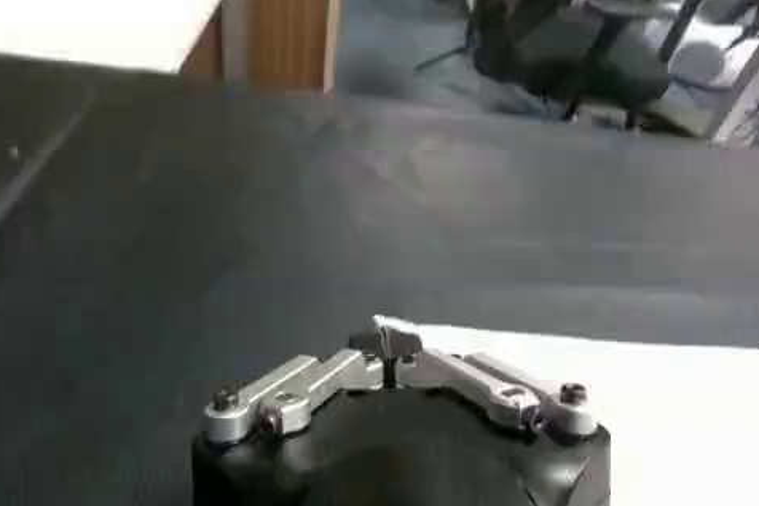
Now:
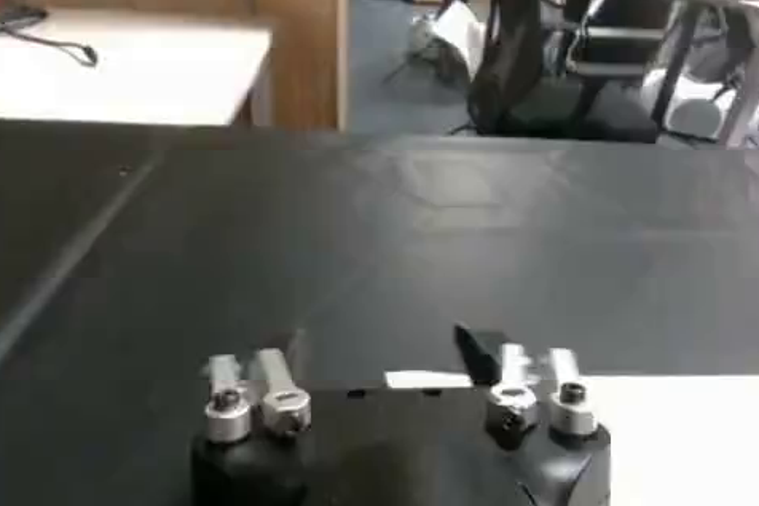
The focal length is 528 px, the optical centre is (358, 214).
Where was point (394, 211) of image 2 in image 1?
[413, 241]
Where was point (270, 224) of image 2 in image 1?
[231, 256]
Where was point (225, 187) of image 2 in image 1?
[169, 180]
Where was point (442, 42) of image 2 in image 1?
out of view
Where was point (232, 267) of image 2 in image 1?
[167, 342]
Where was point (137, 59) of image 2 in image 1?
out of view
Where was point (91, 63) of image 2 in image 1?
out of view
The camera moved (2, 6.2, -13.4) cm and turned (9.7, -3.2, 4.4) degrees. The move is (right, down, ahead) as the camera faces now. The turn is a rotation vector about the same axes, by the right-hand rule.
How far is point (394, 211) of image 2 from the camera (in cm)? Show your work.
Same point in image 1: (413, 241)
Lens distortion: small
With the camera's turn undone = (413, 241) rotated by (-9.7, 3.2, -4.4) degrees = (450, 327)
Disparity in y = 327 - 211 = 116 px
Pixels from centre = 327 - 214 = 113 px
Depth = (focal length × move down - pixels from centre × move ahead) / disparity = (528 × 6.2 - 113 × (-13.4)) / 116 = (3273.6 - (-1514.2)) / 116 = 4787.8 / 116 = 41.3 cm
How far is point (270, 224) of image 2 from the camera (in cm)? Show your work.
Same point in image 1: (231, 256)
Lens distortion: small
With the camera's turn undone = (231, 256) rotated by (-9.7, 3.2, -4.4) degrees = (266, 356)
Disparity in y = 356 - 224 = 132 px
Pixels from centre = 356 - 214 = 142 px
Depth = (focal length × move down - pixels from centre × move ahead) / disparity = (528 × 6.2 - 142 × (-13.4)) / 132 = (3273.6 - (-1902.8)) / 132 = 5176.4 / 132 = 39.2 cm
